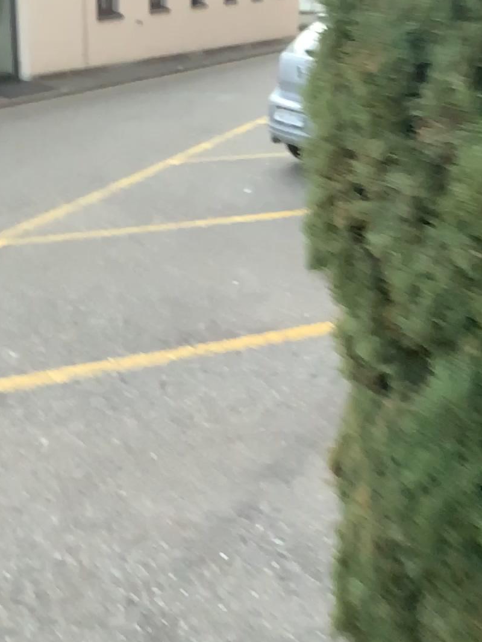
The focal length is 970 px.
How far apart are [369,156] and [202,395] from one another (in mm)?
2788

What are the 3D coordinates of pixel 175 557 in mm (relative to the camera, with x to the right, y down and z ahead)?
(-186, 668, 2729)

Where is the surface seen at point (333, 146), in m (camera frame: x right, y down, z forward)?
(0.12, -0.22, 1.22)

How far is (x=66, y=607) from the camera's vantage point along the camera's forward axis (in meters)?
2.50

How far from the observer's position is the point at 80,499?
3050 millimetres

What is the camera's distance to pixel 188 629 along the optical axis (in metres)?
2.41

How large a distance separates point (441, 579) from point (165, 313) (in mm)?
3596

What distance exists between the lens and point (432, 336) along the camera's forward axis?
1157 millimetres

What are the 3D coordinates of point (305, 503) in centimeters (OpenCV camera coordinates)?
(20, 57, 303)

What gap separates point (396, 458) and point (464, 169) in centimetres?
44

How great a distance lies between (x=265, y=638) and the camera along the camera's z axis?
2388 mm

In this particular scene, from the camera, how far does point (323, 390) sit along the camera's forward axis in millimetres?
3935

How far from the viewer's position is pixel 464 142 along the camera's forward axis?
0.93 m

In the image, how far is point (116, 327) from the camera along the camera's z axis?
179 inches

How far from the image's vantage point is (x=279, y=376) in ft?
13.3
